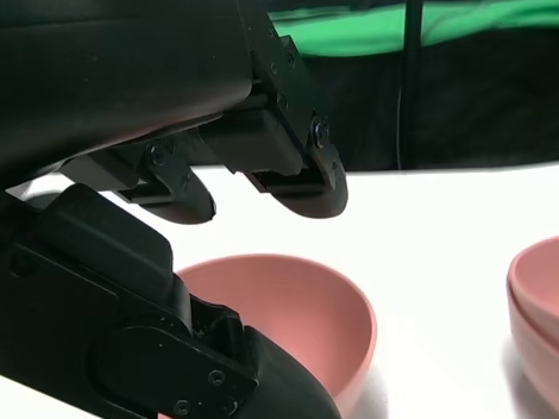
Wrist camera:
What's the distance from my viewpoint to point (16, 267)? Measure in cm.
~7.3cm
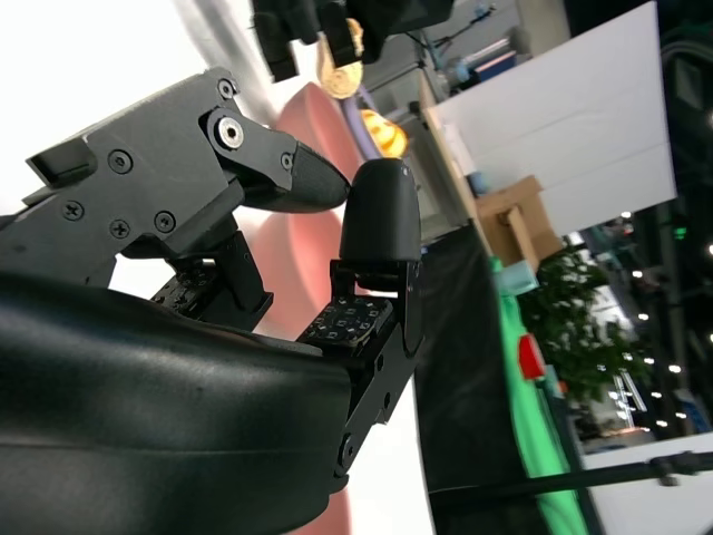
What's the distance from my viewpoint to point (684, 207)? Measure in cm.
~387.2cm
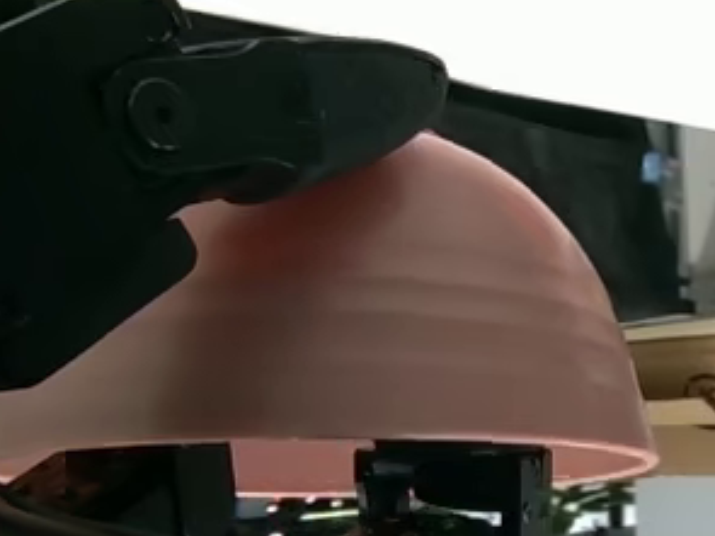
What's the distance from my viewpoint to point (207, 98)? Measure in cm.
~9.4cm
